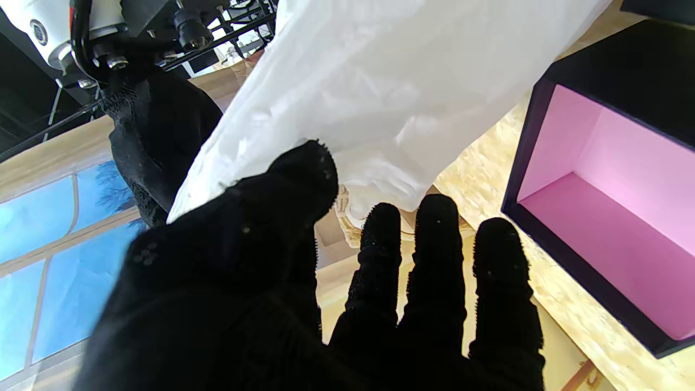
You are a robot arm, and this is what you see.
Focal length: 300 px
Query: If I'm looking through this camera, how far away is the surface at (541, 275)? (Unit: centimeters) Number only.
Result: 37.3
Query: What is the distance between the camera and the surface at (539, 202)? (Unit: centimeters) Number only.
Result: 24.2
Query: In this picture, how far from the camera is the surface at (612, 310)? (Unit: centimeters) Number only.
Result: 18.5
